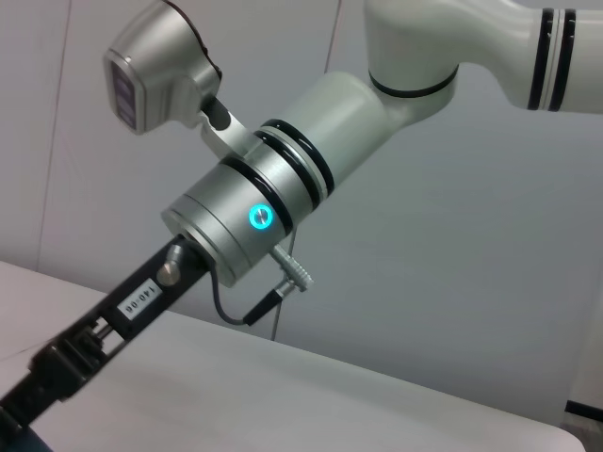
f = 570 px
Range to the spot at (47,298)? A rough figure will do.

78 centimetres

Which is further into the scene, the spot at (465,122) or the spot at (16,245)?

the spot at (16,245)

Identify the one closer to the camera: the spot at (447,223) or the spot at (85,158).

the spot at (447,223)

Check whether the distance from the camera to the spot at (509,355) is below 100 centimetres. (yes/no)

yes

